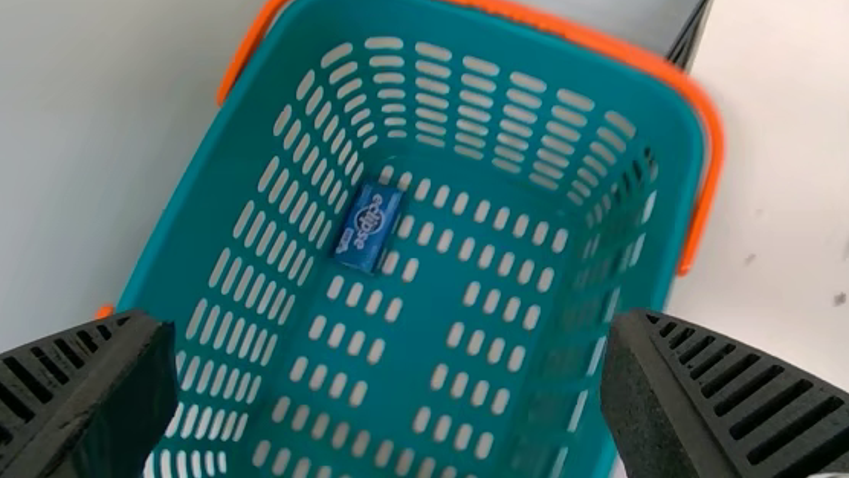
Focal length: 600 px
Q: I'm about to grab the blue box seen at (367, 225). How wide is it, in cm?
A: ~4.1 cm
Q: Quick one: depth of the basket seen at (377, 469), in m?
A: ~0.466 m
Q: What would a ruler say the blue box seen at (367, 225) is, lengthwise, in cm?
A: ~7.6 cm
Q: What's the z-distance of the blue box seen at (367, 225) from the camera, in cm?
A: ~49.7 cm
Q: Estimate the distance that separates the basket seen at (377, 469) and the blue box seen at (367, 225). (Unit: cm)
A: ~19.7 cm
